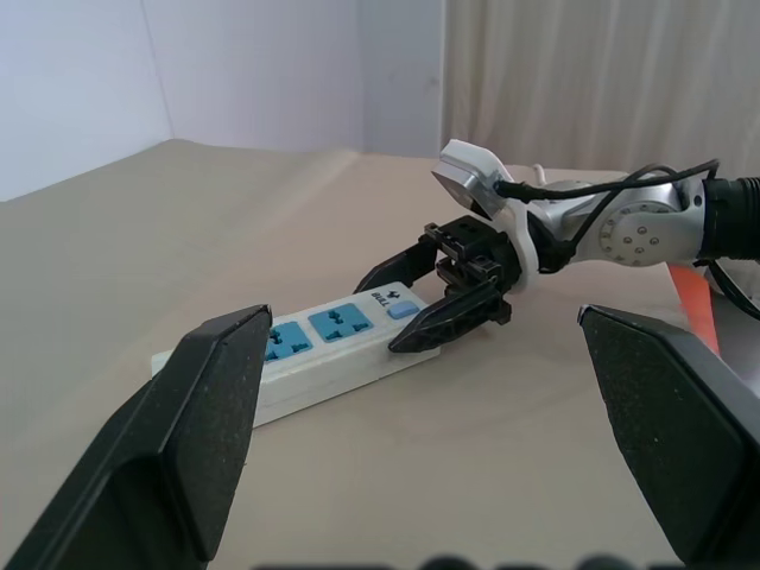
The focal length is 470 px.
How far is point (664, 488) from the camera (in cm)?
7.3
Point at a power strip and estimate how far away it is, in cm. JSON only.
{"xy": [325, 349], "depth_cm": 29.2}
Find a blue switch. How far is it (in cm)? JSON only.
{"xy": [401, 309], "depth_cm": 31.7}
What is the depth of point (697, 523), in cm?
6.6
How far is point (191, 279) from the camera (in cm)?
44.5
